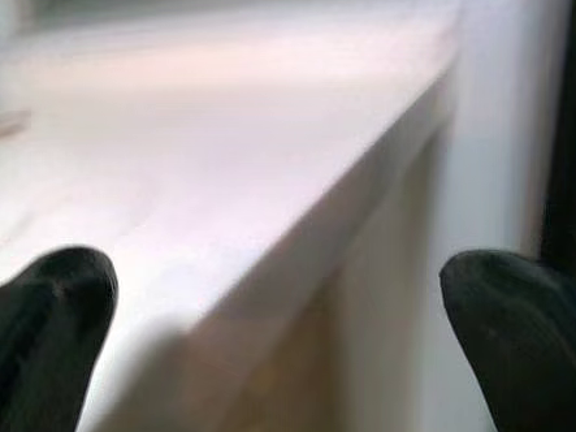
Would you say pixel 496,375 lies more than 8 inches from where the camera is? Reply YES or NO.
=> NO
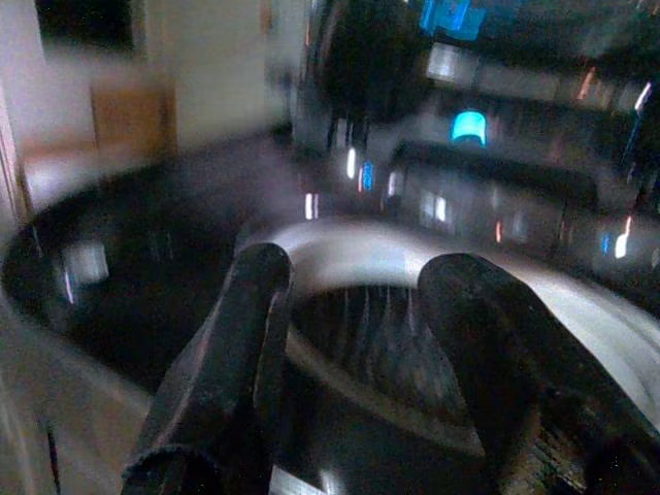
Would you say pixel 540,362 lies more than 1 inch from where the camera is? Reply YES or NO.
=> YES
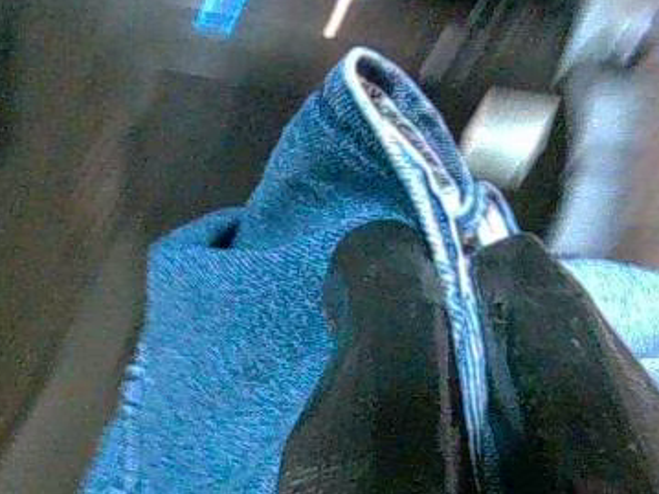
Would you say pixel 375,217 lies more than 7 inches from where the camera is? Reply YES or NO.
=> NO
